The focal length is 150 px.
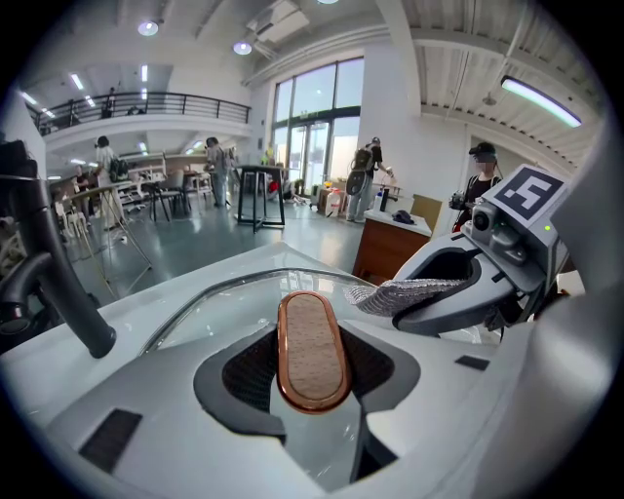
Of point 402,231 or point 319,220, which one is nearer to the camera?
point 402,231

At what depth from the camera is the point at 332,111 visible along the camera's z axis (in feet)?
9.956

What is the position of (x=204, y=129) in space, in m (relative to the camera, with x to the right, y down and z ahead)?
(-3.355, -3.836, 3.374)

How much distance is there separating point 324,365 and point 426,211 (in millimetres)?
3266

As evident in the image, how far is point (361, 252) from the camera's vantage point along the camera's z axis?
973mm

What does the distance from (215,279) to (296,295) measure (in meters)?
0.153

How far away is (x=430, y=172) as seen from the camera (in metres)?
2.228

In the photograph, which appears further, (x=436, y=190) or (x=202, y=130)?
(x=202, y=130)

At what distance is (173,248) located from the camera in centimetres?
117.5

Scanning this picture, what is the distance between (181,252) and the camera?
1.134 m

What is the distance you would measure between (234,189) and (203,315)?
12.082 feet

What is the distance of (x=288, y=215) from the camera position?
2457 mm

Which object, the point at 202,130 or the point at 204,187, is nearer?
the point at 204,187

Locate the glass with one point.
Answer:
[219,303]

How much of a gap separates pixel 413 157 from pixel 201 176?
13.535ft

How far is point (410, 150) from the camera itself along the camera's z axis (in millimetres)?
2306

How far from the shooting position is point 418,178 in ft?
7.891

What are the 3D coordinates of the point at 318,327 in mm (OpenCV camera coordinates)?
(7, 53, 88)
